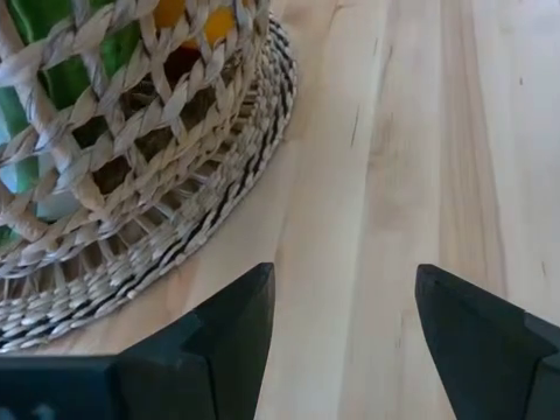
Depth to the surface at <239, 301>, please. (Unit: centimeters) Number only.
7.9
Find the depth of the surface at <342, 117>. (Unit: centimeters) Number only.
28.0
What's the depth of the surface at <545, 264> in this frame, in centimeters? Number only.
19.6
